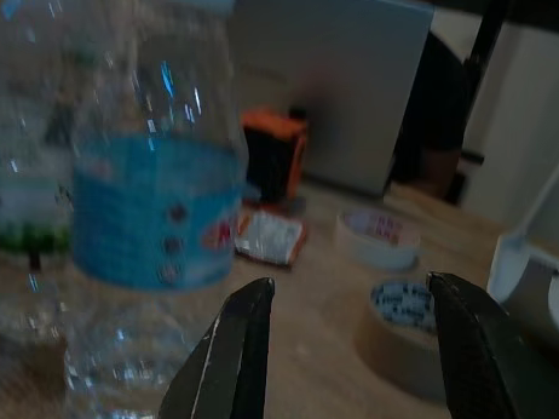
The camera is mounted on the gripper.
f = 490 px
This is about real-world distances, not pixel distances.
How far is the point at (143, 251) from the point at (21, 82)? 9.2cm
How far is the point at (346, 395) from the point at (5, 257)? 16.9cm
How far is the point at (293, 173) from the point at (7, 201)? 31.7cm
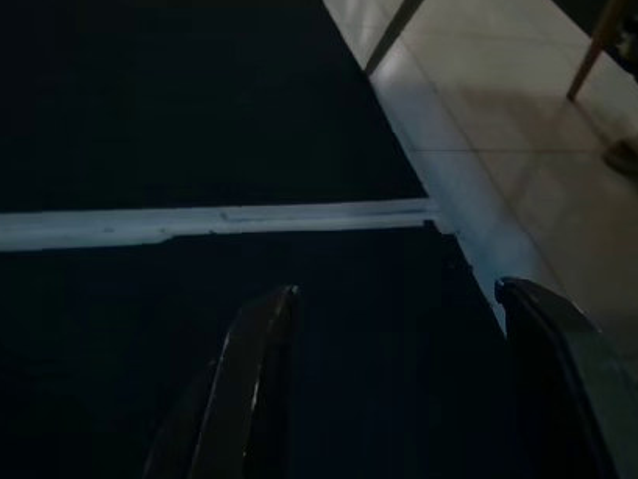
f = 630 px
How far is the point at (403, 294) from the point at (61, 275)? 32.0cm
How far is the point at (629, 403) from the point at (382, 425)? 46.5cm
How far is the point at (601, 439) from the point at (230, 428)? 4.3cm
